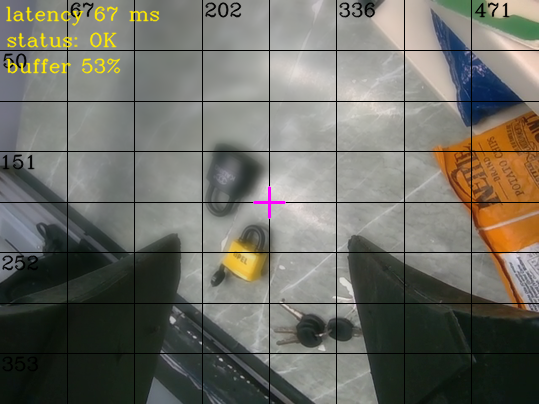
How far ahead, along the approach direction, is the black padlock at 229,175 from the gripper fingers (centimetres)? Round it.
19 cm
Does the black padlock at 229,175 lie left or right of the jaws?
left
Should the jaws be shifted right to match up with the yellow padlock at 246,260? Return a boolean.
false
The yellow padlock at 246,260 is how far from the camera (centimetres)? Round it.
40 cm
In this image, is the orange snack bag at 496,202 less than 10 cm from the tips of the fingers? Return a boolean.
false
